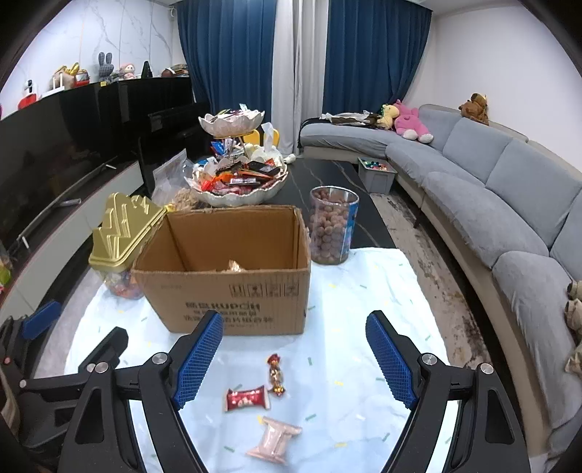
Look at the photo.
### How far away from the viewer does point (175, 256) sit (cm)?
38.0 cm

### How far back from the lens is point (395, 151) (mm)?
1489 mm

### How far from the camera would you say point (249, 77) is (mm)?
1917 mm

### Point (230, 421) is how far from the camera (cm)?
22.9 cm

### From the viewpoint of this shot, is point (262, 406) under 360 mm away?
yes

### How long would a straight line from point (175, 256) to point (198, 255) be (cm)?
4.5 cm

